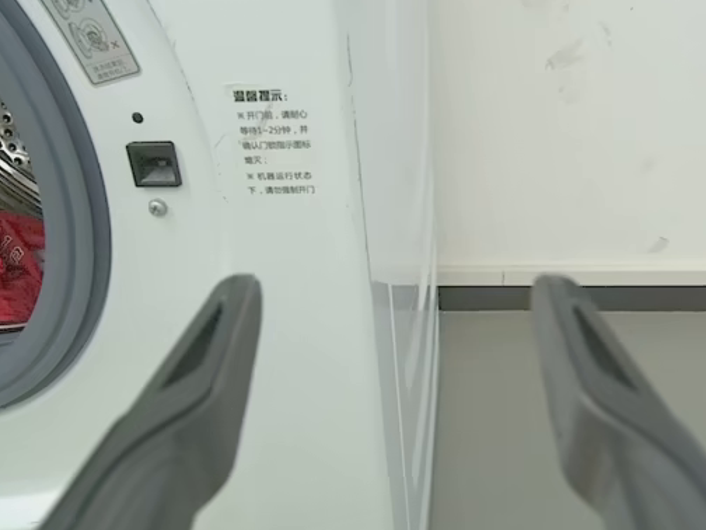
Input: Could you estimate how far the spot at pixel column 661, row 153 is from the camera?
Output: 87.0 cm
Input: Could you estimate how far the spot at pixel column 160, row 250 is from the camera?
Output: 35.4 cm
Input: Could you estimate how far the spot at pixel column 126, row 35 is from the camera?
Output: 29.9 cm
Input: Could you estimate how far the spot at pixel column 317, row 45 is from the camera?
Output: 26.9 cm
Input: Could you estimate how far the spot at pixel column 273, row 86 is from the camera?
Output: 28.0 cm
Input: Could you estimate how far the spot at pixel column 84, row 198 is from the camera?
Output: 34.4 cm
